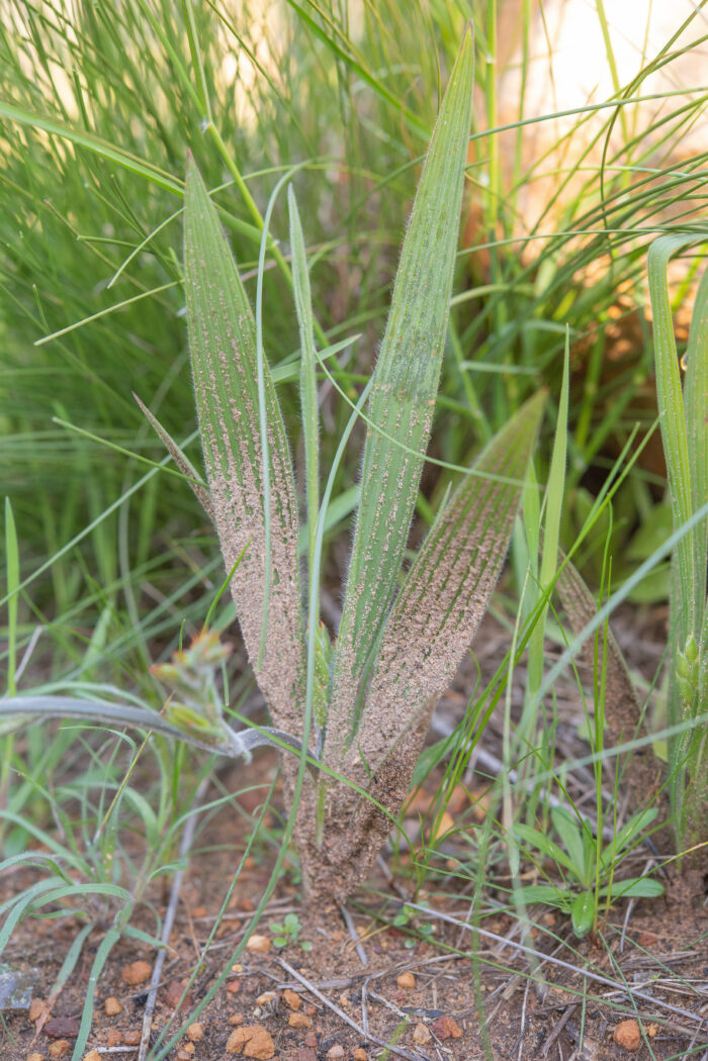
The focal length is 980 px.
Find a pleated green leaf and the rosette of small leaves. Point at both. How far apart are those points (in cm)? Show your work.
Pleated green leaf: at (402, 398), depth ≈ 20.5 cm
Rosette of small leaves: at (585, 866), depth ≈ 21.7 cm
Difference across the image ≈ 11.0 cm
Depth difference = 21.7 − 20.5 = 1.2 cm
Distance = √(difference across the image² + depth difference²) = √(11.0² + 1.2²) = 11.1 cm
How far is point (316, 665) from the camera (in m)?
0.22
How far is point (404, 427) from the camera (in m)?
0.20
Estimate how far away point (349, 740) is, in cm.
21.6
